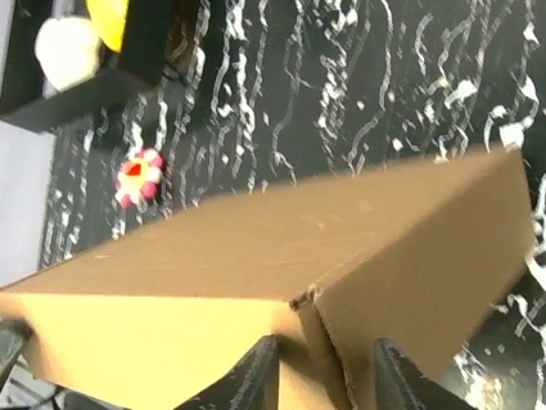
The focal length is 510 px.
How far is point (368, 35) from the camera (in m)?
0.369
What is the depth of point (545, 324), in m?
0.273
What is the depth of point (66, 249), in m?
0.667
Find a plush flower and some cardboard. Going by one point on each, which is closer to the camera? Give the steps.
Plush flower: pixel (139, 176), depth ≈ 52.6 cm
Cardboard: pixel (330, 264), depth ≈ 15.4 cm
Depths: 15.4 < 52.6
Answer: cardboard
